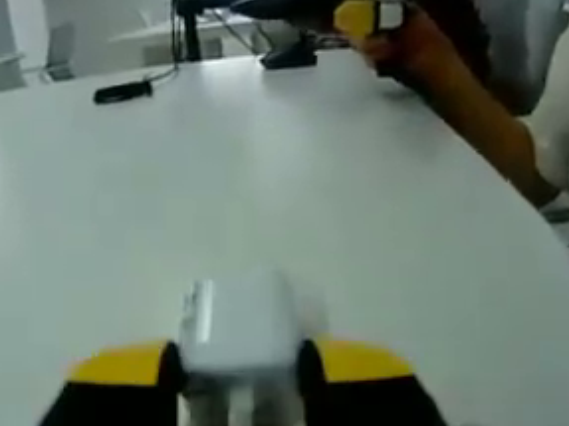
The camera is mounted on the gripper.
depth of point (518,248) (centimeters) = 19
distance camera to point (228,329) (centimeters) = 11
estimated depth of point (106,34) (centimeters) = 442
